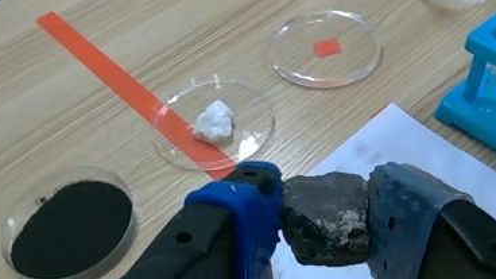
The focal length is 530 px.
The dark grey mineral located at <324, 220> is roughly 22 millimeters across.
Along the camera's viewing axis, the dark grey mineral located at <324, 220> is 135 millimeters out.
